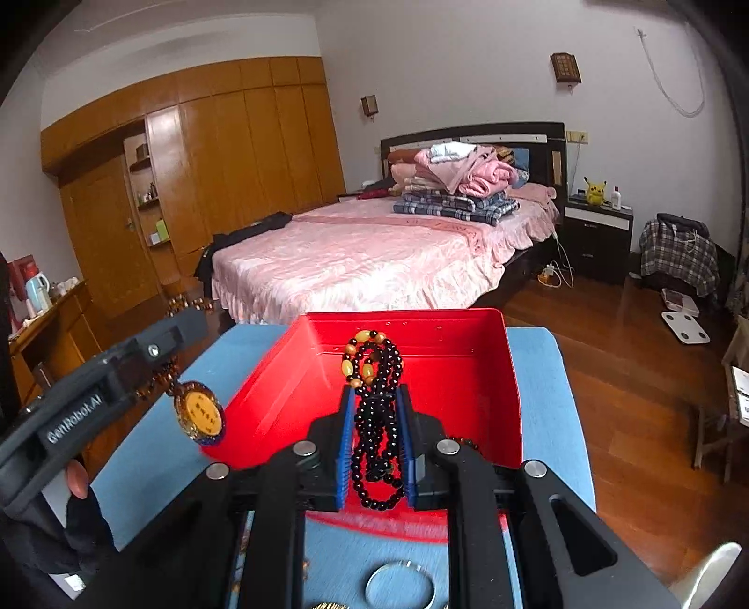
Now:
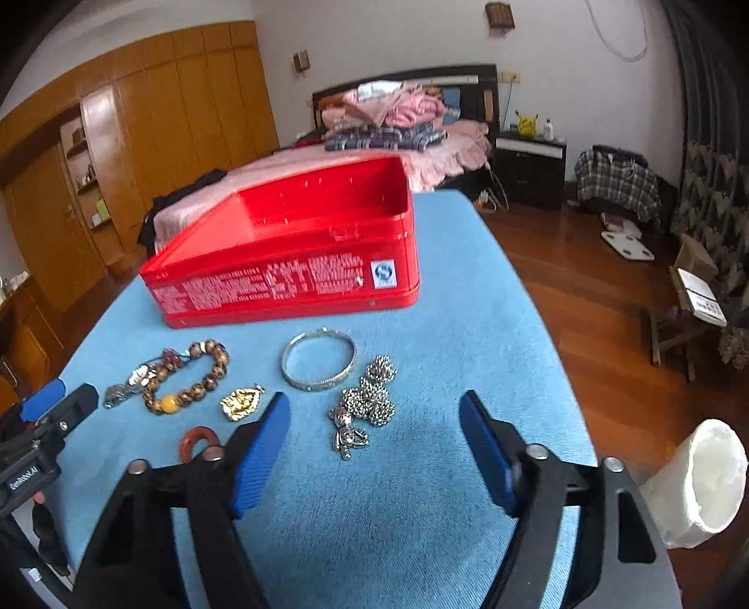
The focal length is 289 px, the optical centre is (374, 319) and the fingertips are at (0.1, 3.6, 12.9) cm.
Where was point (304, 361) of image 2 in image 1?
[385, 589]
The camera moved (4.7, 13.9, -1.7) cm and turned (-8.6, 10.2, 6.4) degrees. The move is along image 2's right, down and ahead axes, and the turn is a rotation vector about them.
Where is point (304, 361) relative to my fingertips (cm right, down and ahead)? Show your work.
Same point in image 1: (385, 589)
Lens distortion: too large to triangulate
Depth by eye ≈ 18.0 cm
Right of the camera ≈ -4.5 cm
Down from the camera ≈ 2.7 cm
Offset = (right, down, depth) - fingertips = (-4.5, 2.7, 18.0) - (0.1, 3.6, 12.9) = (-4.6, -0.9, 5.1) cm
Between the fingers? no
